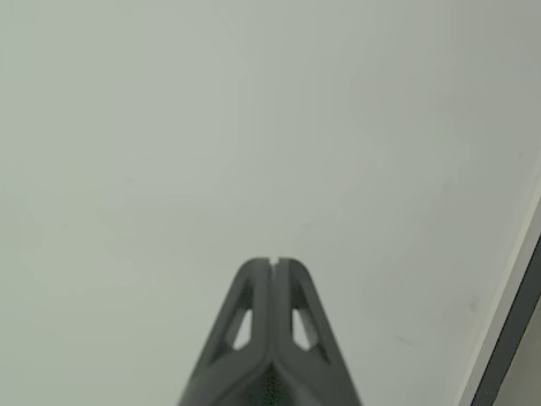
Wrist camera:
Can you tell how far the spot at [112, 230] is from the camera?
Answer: ~0.756 m.
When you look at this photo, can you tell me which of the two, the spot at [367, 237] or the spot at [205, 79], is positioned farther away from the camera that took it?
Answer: The spot at [367, 237].
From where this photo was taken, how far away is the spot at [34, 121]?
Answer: ~0.678 m.
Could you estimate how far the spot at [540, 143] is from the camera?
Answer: ~0.719 m.
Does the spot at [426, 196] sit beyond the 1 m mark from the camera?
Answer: No.
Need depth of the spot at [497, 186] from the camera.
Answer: ~0.747 m.
